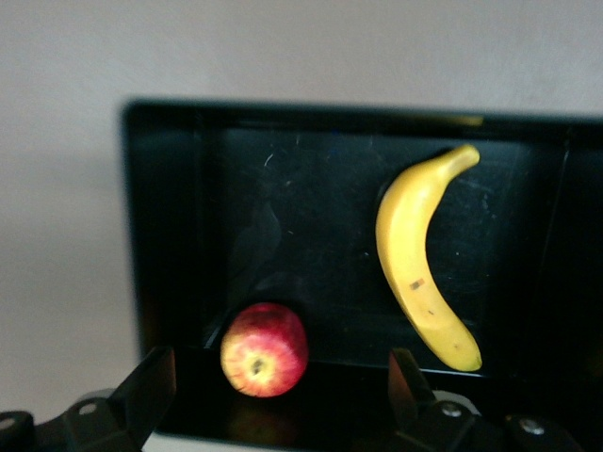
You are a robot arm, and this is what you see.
1. How about the apple, does it exceed 0.03 meters across? True or false?
true
